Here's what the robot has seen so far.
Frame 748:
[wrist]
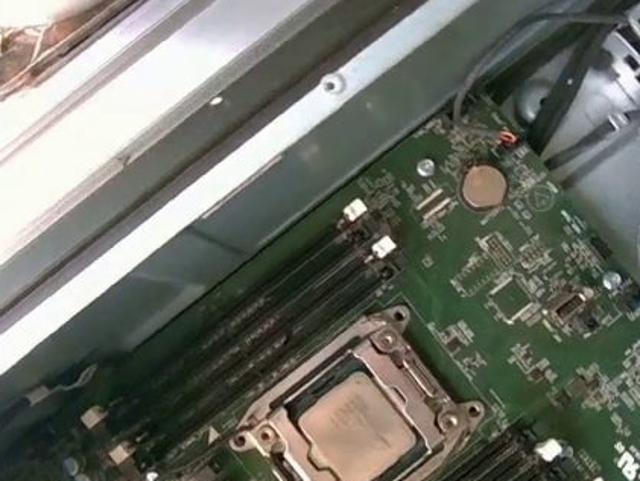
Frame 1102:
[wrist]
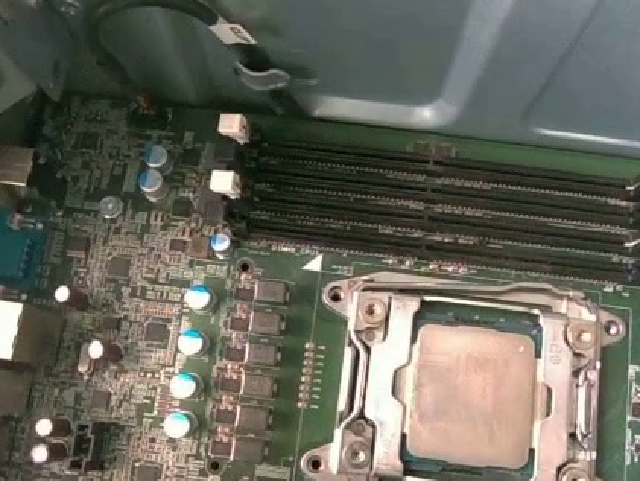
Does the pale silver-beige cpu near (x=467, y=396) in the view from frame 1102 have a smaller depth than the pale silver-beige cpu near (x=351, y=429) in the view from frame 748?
Yes
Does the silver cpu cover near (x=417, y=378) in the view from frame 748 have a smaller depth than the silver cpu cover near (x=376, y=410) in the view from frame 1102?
No
